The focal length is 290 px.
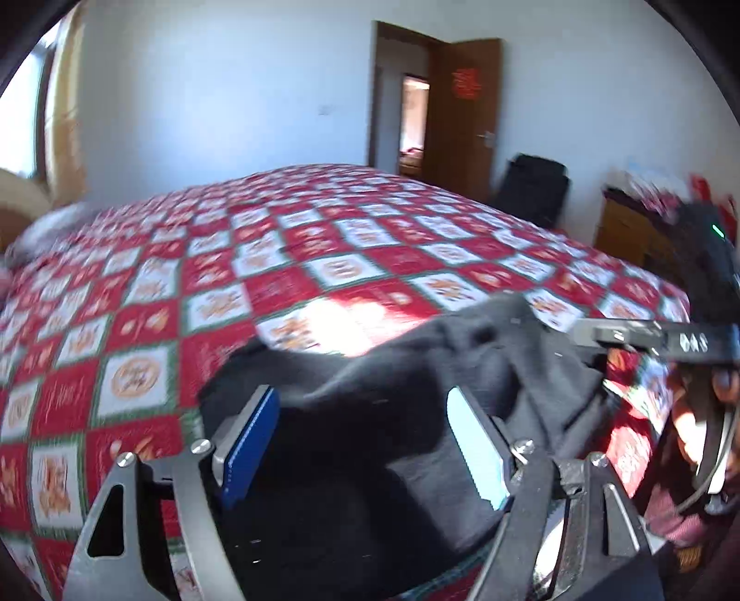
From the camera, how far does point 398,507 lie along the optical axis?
0.123 m

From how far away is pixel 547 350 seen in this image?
0.625ft

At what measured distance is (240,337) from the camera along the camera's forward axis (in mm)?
261

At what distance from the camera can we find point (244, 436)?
0.255 ft

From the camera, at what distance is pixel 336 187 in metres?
0.883

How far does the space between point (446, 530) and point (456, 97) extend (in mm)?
3123

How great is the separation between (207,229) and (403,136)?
15.234ft

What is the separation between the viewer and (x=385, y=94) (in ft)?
11.113

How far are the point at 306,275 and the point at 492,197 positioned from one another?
250.1cm

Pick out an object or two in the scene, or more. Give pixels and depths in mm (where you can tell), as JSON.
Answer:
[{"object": "red patchwork bedspread", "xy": [324, 259], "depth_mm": 399}, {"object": "black pants", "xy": [370, 463], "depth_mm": 134}, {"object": "wooden cabinet", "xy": [638, 217]}]

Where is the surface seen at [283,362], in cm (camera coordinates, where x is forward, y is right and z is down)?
(16.5, -4.7, 2.8)

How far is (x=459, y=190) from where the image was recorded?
2.535m

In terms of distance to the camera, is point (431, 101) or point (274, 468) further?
point (431, 101)

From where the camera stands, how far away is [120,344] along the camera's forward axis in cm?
22.1

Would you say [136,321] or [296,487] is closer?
[296,487]

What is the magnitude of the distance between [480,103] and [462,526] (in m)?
2.901

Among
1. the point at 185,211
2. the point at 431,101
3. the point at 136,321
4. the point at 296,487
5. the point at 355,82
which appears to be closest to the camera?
the point at 296,487

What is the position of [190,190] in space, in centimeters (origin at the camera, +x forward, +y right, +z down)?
(104.5, -79.4, -58.0)
